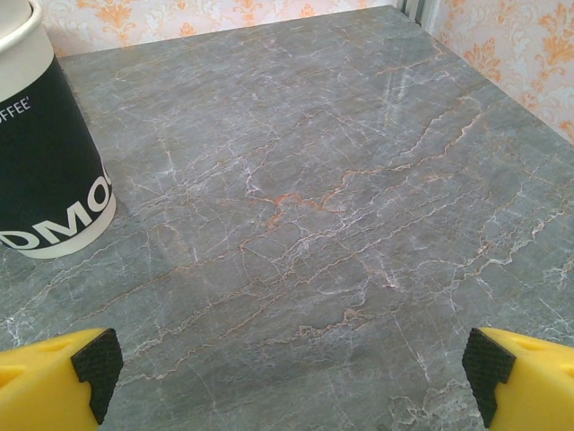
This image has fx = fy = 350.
I need to know which is nearer the camera, pixel <202, 37> or pixel <255, 385>. Tell me briefly.
Answer: Comparing pixel <202, 37> with pixel <255, 385>, the nearer to the camera is pixel <255, 385>.
I need to know which is nearer the camera, pixel <308, 101> or pixel <491, 316>. Tell me briefly.
Answer: Comparing pixel <308, 101> with pixel <491, 316>, the nearer to the camera is pixel <491, 316>.
I need to know which is nearer the camera, pixel <373, 400> or pixel <520, 256>. Tell me briefly.
Answer: Comparing pixel <373, 400> with pixel <520, 256>, the nearer to the camera is pixel <373, 400>.
Would you say pixel <272, 33> sits under 92 cm away from the camera? Yes or no?
Answer: Yes.
how far apart pixel <520, 256> and pixel <308, 101>
Tell me briefly.
Answer: distance from pixel <520, 256> to pixel <308, 101> is roughly 18.7 cm
